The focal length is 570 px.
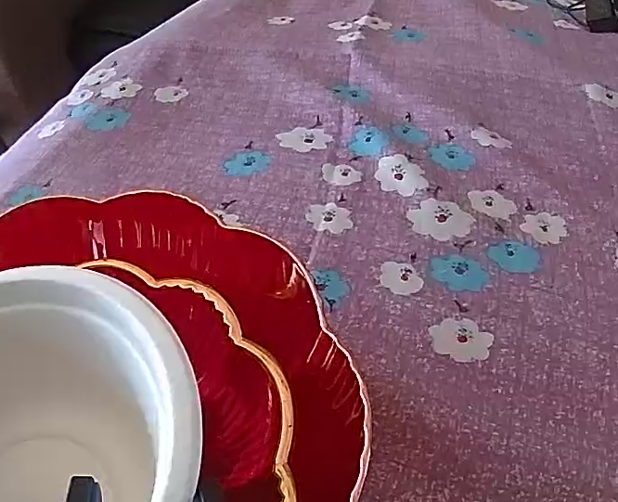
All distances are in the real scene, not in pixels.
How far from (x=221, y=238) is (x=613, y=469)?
140mm

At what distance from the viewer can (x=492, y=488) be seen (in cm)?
14.8

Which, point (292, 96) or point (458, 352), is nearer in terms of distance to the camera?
point (458, 352)

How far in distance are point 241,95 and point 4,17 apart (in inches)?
42.74

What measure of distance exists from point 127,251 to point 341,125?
0.472 feet

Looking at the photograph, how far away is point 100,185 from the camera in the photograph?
0.269m

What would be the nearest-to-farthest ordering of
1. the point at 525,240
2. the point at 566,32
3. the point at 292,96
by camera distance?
the point at 525,240 → the point at 292,96 → the point at 566,32

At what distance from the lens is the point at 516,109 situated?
28.2 centimetres

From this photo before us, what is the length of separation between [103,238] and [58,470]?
0.266 ft

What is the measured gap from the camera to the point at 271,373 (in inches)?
5.78

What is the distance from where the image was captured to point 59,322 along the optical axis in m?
0.151

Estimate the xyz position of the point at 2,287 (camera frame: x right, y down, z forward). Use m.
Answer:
(-0.090, 0.009, 0.151)

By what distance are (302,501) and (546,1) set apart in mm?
428

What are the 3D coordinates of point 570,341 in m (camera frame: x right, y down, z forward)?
(0.093, 0.026, 0.182)

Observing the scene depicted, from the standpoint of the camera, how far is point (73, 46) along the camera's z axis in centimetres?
128.8

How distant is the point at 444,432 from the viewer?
160 mm

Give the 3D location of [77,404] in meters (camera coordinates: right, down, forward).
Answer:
(-0.067, 0.045, 0.153)

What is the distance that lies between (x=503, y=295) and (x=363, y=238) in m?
0.060

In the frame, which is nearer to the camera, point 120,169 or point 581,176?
point 581,176

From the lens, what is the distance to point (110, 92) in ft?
1.096

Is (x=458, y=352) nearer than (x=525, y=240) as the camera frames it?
Yes

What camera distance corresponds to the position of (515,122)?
274 mm

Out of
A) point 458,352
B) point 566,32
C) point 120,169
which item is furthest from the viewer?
point 566,32
